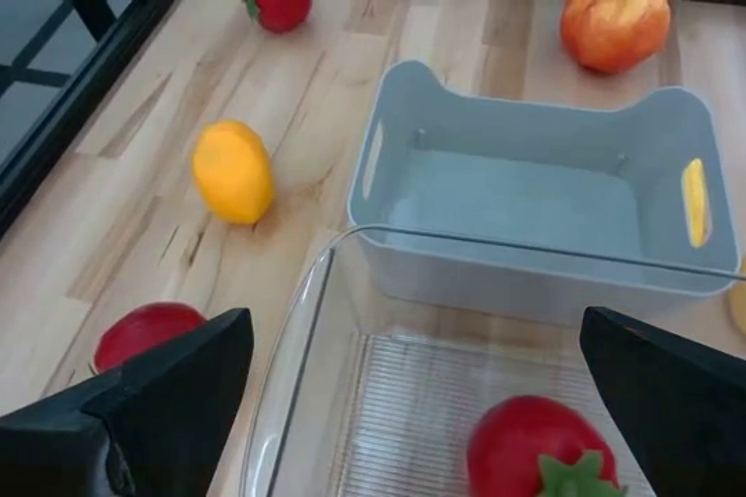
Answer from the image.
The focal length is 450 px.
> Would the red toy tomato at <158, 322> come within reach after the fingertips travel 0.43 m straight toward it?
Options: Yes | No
Yes
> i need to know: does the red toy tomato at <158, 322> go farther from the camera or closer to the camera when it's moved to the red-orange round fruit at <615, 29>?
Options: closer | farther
farther
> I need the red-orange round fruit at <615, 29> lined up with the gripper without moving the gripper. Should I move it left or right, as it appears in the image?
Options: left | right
left
